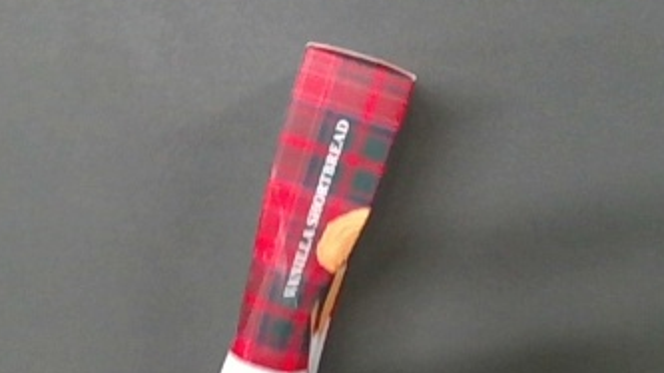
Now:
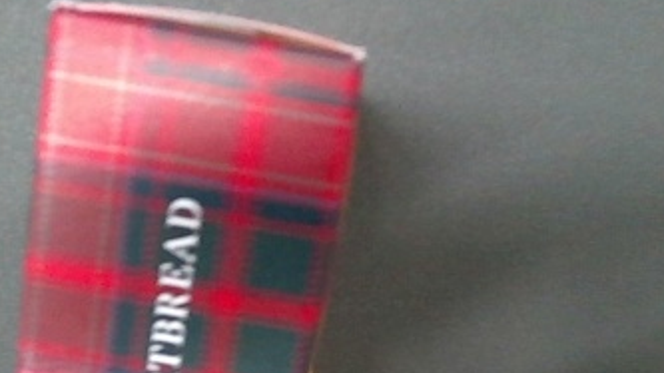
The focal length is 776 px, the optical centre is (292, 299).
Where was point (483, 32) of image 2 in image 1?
[478, 55]
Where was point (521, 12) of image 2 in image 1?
[499, 48]
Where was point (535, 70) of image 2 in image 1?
[502, 79]
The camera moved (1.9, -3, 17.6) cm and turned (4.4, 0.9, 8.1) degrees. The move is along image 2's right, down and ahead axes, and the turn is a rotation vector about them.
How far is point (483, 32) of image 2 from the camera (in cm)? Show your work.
Match in image 1: (478, 55)
Lens distortion: small
Without the rotation = (478, 55) rotated by (-4.4, -0.9, -8.1) degrees = (430, 97)
Disparity in y = 97 - 32 = 65 px
Pixels from centre = 97 - 299 = -202 px
Depth = (focal length × move down - pixels from centre × move ahead) / disparity = (776 × (-3) - (-202) × 17.6) / 65 = (-2328 - (-3555.2)) / 65 = 1227.2 / 65 = 18.9 cm
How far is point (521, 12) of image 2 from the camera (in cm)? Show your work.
Match in image 1: (499, 48)
Lens distortion: small
Without the rotation = (499, 48) rotated by (-4.4, -0.9, -8.1) degrees = (449, 88)
Disparity in y = 88 - 12 = 76 px
Pixels from centre = 88 - 299 = -211 px
Depth = (focal length × move down - pixels from centre × move ahead) / disparity = (776 × (-3) - (-211) × 17.6) / 76 = (-2328 - (-3713.6)) / 76 = 1385.6 / 76 = 18.2 cm
